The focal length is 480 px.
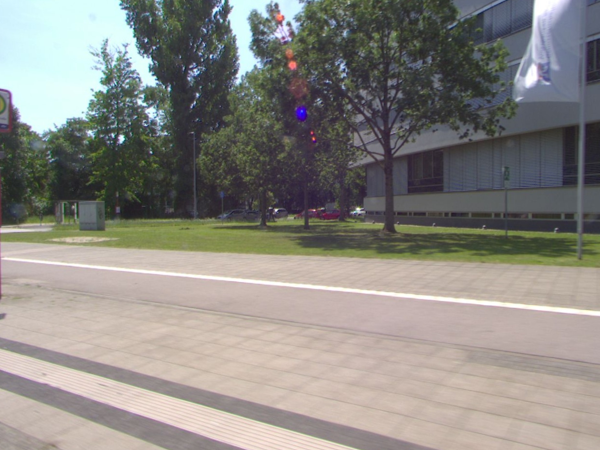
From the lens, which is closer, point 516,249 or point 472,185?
point 516,249

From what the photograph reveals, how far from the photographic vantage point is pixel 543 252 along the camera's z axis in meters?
11.3

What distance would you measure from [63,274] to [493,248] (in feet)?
34.1

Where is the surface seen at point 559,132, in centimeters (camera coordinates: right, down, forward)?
(1221, -417, 2154)

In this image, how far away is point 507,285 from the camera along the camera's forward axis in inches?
283

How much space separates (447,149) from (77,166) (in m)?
57.1

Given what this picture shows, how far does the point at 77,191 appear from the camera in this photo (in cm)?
7338

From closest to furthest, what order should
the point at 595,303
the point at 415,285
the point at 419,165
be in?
the point at 595,303 → the point at 415,285 → the point at 419,165

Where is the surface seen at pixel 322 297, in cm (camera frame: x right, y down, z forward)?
(34, 99, 680)

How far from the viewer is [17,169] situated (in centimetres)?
5471

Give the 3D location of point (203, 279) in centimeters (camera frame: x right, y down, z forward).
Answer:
(-172, 94, 875)

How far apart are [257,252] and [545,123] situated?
15970mm

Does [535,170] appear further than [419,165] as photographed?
No

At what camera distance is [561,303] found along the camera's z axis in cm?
594

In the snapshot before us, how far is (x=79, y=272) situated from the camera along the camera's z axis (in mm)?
10251

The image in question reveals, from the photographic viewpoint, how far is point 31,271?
10510 mm

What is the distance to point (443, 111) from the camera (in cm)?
1696

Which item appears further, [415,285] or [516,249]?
[516,249]

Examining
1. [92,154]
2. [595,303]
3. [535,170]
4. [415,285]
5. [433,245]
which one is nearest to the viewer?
[595,303]

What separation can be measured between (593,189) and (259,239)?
14.8 m

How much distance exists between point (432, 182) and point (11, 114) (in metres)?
26.1

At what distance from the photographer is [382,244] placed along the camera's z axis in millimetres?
14346

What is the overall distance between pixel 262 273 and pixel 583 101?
7.45 m
